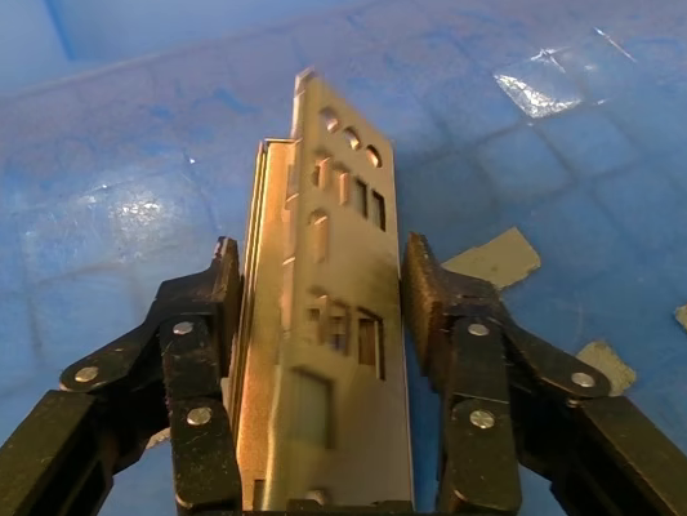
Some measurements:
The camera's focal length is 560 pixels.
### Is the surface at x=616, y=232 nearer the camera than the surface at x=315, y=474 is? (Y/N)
N.

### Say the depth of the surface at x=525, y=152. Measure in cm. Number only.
20.5

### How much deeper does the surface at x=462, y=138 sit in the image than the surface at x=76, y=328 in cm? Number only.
4.9

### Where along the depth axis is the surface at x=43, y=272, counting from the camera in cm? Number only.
16.6

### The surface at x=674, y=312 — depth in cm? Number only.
17.4

